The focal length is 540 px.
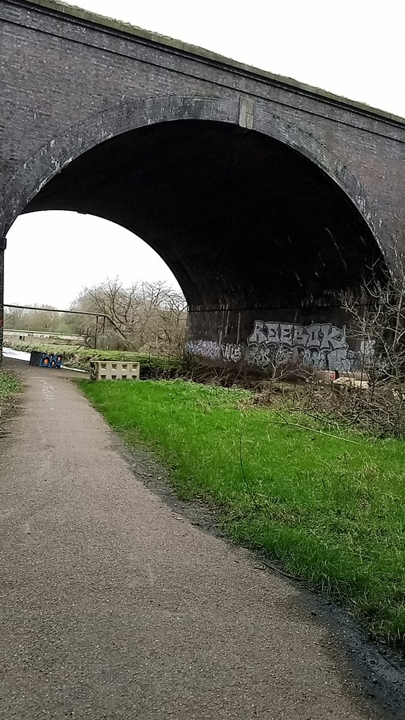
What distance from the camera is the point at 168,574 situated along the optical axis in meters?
3.36

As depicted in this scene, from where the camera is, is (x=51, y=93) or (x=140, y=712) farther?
(x=51, y=93)

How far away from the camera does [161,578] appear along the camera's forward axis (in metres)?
3.30

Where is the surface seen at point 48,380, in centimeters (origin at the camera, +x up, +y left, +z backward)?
(-65, 487, -1691)

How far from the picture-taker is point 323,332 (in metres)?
16.4

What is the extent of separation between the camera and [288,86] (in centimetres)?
1292

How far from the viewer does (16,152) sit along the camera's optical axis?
10.3 meters

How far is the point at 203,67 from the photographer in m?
11.9

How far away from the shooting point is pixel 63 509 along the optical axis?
4.50 meters

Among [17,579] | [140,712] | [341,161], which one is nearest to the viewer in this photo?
[140,712]

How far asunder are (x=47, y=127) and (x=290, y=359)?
10294 mm

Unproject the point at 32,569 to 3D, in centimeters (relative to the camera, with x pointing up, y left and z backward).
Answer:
(-130, 106, -333)

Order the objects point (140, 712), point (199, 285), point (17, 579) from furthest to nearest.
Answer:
1. point (199, 285)
2. point (17, 579)
3. point (140, 712)

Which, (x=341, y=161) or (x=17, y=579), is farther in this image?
(x=341, y=161)

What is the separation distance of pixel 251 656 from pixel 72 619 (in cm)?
93

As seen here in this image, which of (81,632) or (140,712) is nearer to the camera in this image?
(140,712)

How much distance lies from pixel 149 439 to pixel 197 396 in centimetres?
506

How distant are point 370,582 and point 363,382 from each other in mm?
8785

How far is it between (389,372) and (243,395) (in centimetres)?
346

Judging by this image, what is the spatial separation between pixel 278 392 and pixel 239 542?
861 cm

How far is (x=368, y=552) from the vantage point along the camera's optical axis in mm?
3660

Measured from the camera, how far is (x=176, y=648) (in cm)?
254

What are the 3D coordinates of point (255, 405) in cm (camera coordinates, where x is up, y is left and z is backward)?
(-92, -107, -1069)
